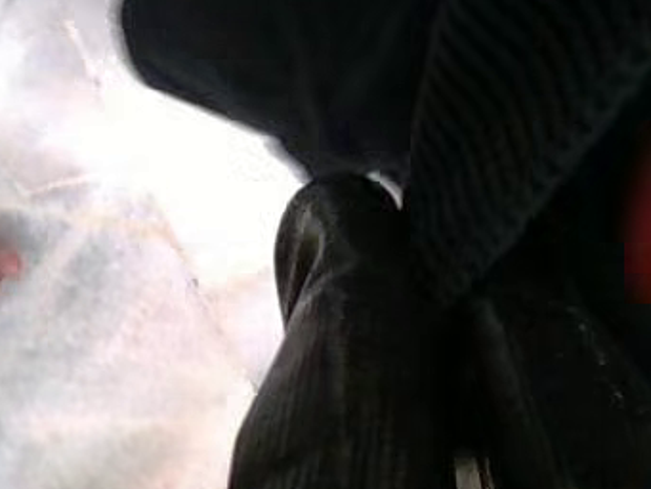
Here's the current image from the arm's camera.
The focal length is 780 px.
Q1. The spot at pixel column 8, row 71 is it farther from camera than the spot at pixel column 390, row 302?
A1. yes

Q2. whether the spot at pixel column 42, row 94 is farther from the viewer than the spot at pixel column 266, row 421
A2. yes

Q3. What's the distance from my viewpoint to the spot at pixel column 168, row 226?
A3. 72.5 centimetres

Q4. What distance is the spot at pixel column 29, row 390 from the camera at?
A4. 76.1 centimetres

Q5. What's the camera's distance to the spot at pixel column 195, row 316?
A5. 77.5 centimetres

